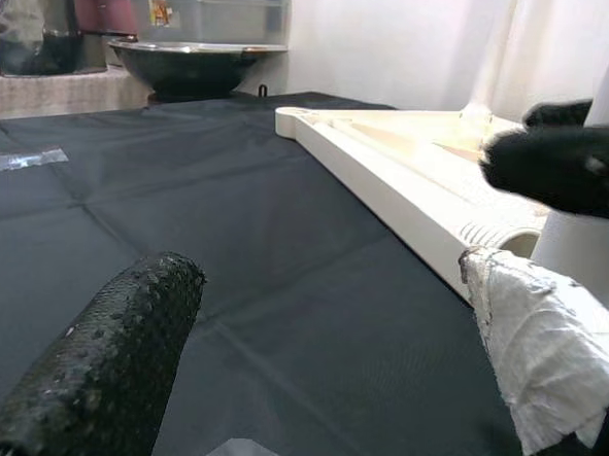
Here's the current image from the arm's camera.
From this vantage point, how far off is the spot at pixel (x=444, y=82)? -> It's roughly 772 mm from the lens.
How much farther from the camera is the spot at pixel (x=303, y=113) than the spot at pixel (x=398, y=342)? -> Around 338 mm, I think.
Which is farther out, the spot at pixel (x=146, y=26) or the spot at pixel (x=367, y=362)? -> It would be the spot at pixel (x=146, y=26).
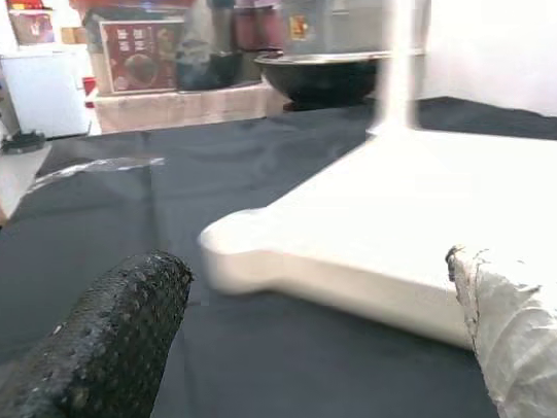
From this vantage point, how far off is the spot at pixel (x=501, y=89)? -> It's roughly 800 mm from the lens.
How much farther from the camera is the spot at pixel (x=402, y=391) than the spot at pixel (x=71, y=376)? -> Around 136 mm, I think.
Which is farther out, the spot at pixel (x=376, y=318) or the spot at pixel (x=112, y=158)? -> It would be the spot at pixel (x=112, y=158).
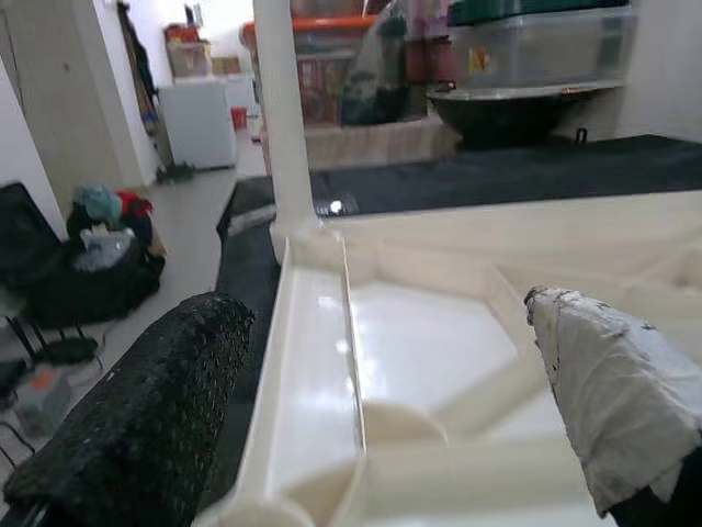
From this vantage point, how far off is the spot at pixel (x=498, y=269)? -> It's roughly 378 mm from the lens.
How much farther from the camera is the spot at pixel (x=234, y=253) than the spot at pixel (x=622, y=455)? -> Around 407 mm, I think.
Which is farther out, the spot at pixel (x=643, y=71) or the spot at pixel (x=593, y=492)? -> It would be the spot at pixel (x=643, y=71).
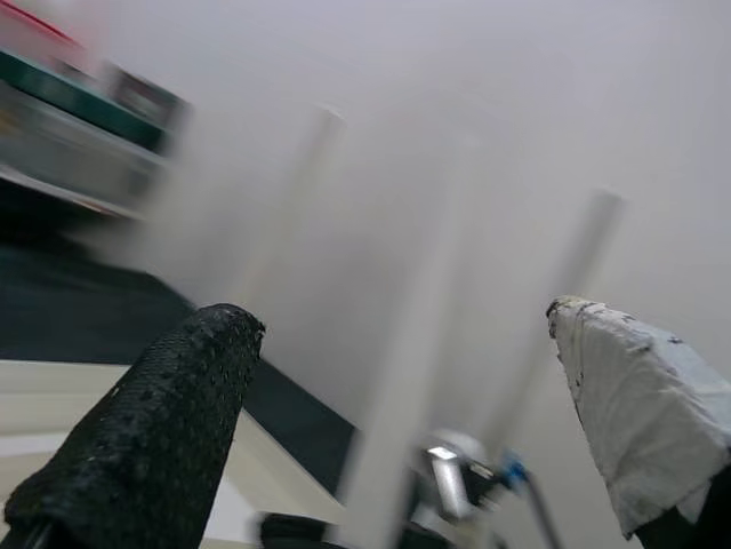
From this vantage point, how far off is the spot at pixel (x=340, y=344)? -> It's roughly 801 mm from the lens.
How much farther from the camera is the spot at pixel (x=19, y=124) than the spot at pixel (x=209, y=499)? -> Around 752 mm, I think.
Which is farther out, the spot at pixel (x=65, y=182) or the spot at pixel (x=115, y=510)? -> It would be the spot at pixel (x=65, y=182).
